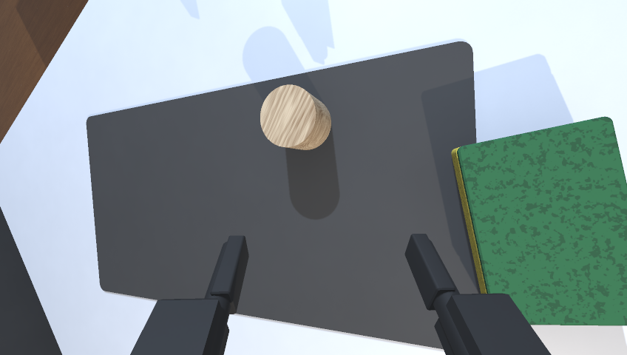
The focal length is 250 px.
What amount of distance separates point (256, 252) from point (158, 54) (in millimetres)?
233

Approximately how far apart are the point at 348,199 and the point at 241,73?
152mm

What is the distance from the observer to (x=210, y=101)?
0.803ft

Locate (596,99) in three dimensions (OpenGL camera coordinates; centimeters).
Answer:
(16.8, 4.6, -15.0)

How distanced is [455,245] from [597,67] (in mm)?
135

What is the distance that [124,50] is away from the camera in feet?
0.94

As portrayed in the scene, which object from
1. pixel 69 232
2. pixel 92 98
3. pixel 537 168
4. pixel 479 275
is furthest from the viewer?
pixel 69 232

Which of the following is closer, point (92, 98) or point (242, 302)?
point (242, 302)

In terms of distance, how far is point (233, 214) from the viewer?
24.2 centimetres

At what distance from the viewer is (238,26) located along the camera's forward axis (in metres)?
0.23

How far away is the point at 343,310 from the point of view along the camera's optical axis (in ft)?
0.68

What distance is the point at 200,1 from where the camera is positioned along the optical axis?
246mm

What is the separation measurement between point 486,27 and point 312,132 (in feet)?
0.44

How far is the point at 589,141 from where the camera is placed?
0.13m

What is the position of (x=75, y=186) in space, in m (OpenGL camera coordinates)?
(-0.310, -0.011, -0.328)

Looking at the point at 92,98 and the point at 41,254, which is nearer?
the point at 92,98

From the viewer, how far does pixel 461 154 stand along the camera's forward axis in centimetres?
15.0
